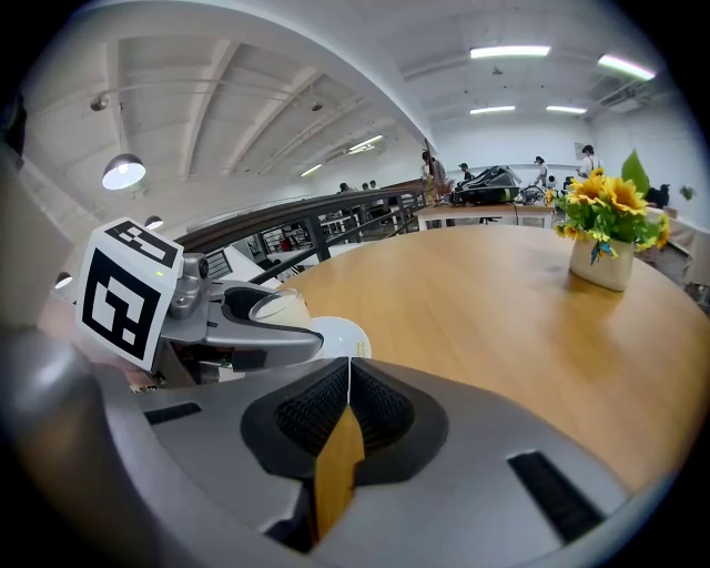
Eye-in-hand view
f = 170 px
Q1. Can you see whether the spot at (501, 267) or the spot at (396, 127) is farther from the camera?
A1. The spot at (396, 127)

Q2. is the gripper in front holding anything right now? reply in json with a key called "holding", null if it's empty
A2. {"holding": null}

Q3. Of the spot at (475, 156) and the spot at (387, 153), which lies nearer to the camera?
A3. The spot at (475, 156)

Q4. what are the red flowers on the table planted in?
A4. the flowers are actually yellow, and they're in a pale, cream-coloured pot.

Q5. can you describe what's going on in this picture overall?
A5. it's a fisheye view from a gripper over a round wooden table, with a pot of yellow flowers on it and another gripper with a black and white marker off to the left. behind the table there's a dark railing and a big white room with ceiling lights. a few people are in the background.

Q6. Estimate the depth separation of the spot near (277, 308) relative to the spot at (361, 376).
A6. 0.2 ft

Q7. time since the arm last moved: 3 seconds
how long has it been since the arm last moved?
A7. 3 seconds

